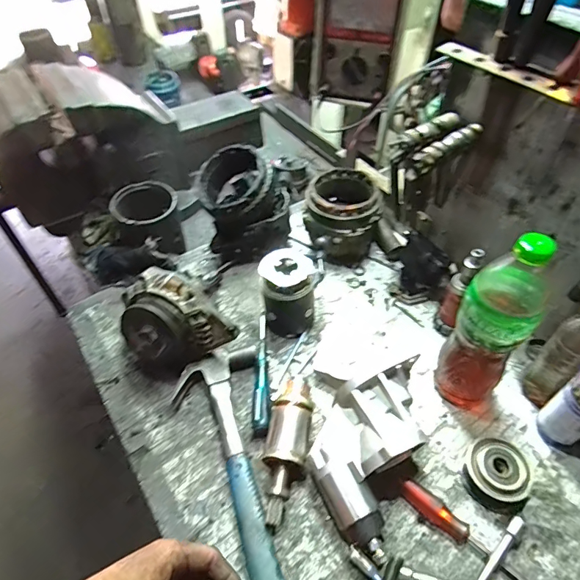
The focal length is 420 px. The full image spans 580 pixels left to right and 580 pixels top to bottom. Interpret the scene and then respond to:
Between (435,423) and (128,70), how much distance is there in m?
1.433

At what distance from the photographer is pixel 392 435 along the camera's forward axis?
46.2cm

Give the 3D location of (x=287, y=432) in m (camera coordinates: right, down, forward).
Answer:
(-0.003, 0.175, 0.512)

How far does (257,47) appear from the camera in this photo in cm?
254.2

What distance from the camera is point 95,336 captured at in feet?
2.208

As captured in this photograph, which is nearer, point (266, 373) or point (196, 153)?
point (266, 373)

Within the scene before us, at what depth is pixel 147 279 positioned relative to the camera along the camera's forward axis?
0.564 m

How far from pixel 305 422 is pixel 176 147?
59.6 centimetres

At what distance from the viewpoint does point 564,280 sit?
1.811 ft

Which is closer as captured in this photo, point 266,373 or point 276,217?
point 266,373

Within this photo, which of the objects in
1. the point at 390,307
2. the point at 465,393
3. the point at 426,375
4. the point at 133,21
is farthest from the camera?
the point at 133,21

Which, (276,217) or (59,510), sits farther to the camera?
(59,510)

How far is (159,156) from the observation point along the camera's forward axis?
0.821 m

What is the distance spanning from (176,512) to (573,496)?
475 mm

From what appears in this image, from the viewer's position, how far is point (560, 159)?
48.8cm

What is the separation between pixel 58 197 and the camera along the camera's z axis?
2.730 feet

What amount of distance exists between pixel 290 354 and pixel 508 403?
313 mm

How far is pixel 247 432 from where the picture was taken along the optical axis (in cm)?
55.4

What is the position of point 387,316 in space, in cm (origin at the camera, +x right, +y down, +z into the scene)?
(15.9, 4.4, 68.3)

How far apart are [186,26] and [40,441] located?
1.713 m

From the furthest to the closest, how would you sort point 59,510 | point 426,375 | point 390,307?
1. point 59,510
2. point 390,307
3. point 426,375

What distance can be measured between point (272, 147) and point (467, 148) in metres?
0.616

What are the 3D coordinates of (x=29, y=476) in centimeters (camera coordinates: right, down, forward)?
(-87.7, 62.5, 140.2)
